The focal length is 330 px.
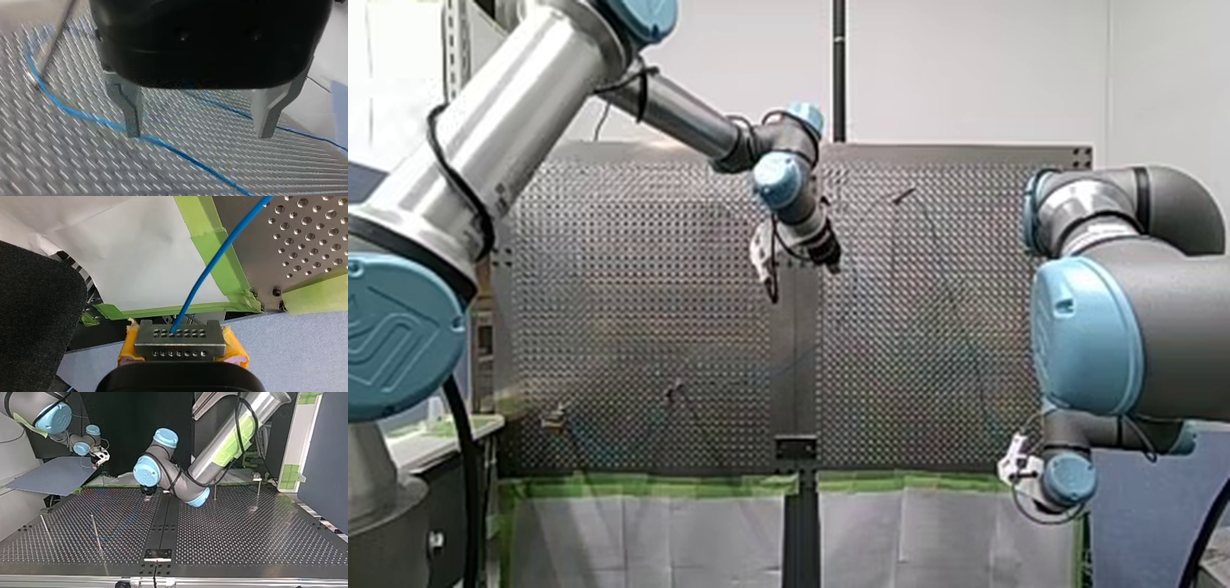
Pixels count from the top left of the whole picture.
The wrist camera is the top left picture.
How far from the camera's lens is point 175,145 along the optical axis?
1.413 feet

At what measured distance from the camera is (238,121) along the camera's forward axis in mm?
601

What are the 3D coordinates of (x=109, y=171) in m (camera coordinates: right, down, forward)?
(-0.066, 0.074, 0.329)

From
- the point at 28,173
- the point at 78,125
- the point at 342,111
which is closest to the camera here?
the point at 28,173

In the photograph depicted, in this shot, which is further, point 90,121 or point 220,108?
point 220,108

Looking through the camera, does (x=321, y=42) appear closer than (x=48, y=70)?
No

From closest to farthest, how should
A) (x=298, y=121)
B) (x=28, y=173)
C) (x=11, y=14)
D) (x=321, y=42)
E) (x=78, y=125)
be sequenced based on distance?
(x=28, y=173) < (x=78, y=125) < (x=11, y=14) < (x=298, y=121) < (x=321, y=42)

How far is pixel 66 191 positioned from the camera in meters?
0.284

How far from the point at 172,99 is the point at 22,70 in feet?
0.751

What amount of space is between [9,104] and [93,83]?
12.7cm

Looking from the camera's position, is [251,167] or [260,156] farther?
[260,156]

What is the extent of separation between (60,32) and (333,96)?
995 mm

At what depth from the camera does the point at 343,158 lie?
2.508 feet

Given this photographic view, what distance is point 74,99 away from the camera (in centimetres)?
39.0

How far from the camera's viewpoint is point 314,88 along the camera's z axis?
119.4 centimetres

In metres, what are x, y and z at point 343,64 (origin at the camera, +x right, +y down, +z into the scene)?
(0.703, -0.138, 1.373)

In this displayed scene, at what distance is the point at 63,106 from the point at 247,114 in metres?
0.395

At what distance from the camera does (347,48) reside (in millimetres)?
1351

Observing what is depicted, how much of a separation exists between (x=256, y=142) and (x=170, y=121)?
0.189 meters

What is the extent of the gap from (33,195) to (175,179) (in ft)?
0.530

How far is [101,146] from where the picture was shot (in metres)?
0.352

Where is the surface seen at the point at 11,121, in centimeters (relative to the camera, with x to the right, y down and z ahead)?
(-15.4, 2.2, 31.2)

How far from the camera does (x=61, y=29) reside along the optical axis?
1.132 feet
